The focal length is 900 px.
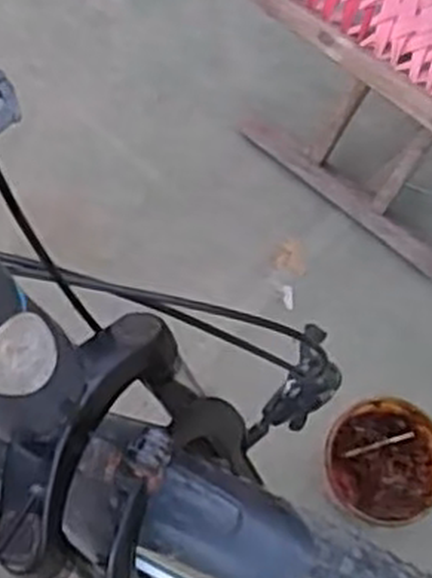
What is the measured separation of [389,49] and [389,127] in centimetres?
28.6

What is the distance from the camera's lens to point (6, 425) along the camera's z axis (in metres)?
0.43

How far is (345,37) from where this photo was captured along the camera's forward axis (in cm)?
82.6

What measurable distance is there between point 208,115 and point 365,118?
19.9 centimetres

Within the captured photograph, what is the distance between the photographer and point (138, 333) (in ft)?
1.62

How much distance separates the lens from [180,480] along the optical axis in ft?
1.69

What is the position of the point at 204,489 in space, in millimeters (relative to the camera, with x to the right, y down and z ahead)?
(-6, 109, 512)

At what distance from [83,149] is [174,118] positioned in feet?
0.40

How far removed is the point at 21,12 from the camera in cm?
116.4

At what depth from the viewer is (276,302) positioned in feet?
3.51

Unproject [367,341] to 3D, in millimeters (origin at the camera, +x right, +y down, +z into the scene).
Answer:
(177, 59, 1057)

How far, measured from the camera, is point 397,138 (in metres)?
1.11

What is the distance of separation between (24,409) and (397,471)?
586mm

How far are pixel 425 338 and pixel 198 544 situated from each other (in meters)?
0.61

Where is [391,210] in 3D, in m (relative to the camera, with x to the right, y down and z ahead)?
(0.206, -0.093, 1.048)

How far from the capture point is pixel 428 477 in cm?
91.7

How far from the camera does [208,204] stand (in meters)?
1.10
